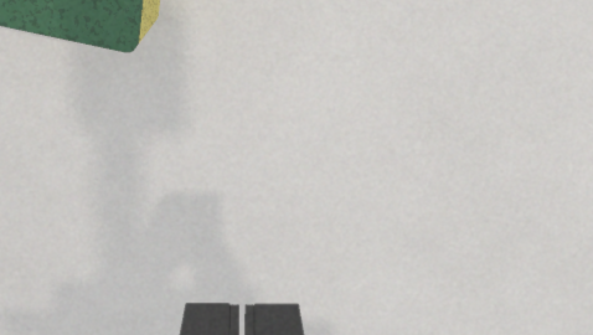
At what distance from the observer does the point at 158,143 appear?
288mm

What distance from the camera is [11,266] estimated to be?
12.91 inches

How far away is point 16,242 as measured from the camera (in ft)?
1.052

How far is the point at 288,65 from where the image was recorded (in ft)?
0.875

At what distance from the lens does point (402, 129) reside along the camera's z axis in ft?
0.910

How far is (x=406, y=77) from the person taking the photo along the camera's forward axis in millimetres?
266

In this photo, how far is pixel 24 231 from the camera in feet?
1.040

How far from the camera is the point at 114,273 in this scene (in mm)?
326
